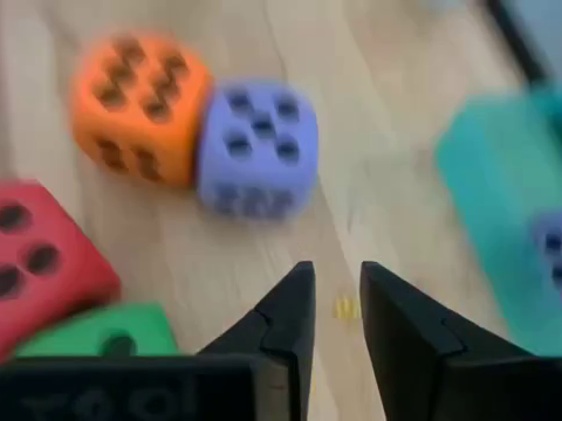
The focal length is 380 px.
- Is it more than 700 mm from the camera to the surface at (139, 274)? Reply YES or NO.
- NO.
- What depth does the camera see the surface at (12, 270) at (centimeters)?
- About 19.6 cm.
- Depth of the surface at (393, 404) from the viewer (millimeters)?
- About 79 mm.
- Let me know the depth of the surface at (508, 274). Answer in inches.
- About 12.0 in.
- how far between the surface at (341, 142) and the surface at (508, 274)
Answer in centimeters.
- About 18.5 cm.
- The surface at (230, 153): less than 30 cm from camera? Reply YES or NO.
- YES.
